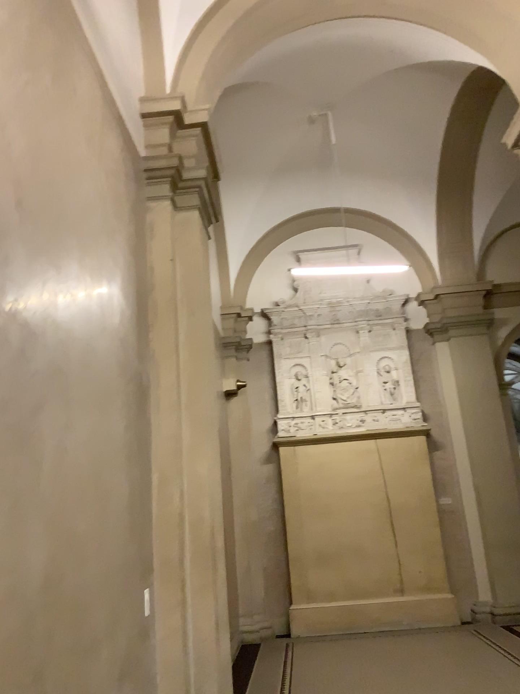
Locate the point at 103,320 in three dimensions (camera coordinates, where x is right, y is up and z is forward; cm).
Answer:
(-84, 13, 306)

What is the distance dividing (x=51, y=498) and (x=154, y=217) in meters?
2.62

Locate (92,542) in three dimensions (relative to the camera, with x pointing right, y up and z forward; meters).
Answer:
(-0.76, -0.88, 2.59)

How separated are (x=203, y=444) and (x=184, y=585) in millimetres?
906

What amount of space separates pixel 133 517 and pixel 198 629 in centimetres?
93

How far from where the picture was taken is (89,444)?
267 cm

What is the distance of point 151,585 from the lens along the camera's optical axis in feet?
11.4

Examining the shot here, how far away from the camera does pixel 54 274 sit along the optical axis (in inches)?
95.9

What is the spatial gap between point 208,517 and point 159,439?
2.10 feet

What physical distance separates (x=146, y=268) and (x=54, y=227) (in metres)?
1.68

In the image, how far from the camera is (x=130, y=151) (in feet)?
13.4

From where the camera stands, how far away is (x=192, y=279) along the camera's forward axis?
171 inches

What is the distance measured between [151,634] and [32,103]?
2835 millimetres

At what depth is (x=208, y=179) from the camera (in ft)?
15.3

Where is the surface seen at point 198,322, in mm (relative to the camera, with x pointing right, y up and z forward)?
(-469, 166, 4285)

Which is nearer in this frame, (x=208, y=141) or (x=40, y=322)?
(x=40, y=322)

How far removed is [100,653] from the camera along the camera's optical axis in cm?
257

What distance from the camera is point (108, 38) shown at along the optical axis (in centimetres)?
364

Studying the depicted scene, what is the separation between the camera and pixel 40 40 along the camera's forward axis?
8.18 feet
